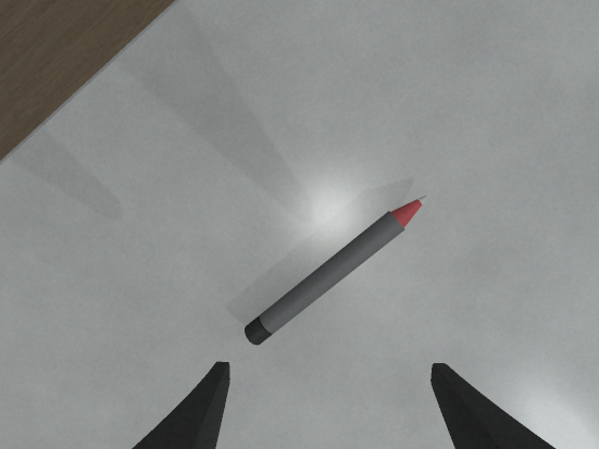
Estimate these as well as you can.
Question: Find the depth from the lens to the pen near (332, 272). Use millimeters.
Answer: 156 millimeters

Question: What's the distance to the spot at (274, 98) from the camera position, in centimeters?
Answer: 15.0 centimeters

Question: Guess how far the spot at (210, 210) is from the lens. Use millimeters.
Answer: 161 millimeters

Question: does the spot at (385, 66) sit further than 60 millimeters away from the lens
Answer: yep

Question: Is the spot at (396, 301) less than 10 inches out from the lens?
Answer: yep

